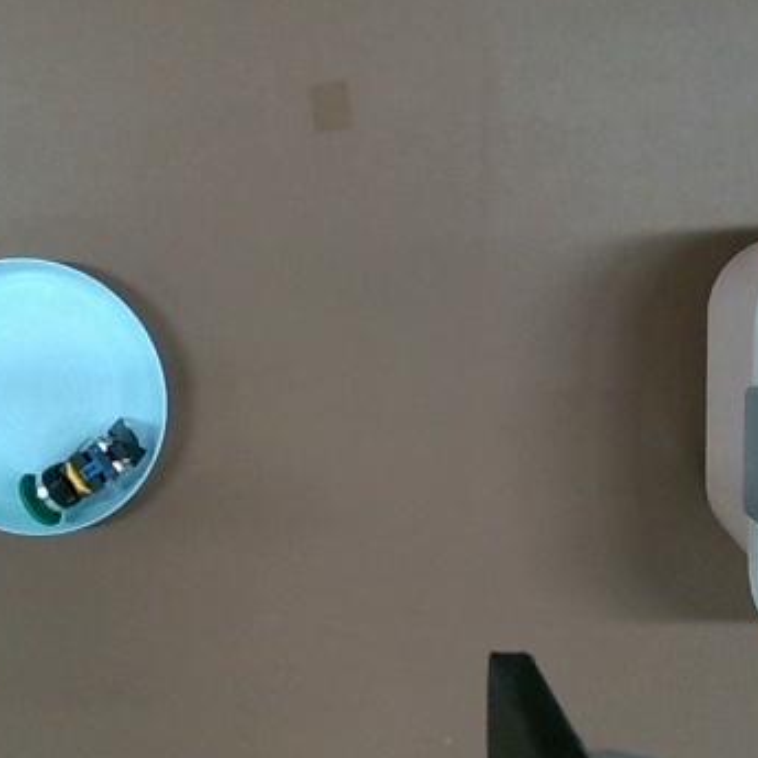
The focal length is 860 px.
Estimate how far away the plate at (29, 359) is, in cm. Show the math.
True size ≈ 18.2 cm
Opposite edges: (29, 258), (29, 534)
Size in the image = 534 - 258 = 276 px
Distance = focal length × true size / size in the image = 860 × 18.2 / 276 = 56.7 cm
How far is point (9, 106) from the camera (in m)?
0.55
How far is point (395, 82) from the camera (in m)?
0.53
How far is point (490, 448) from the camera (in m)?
0.55
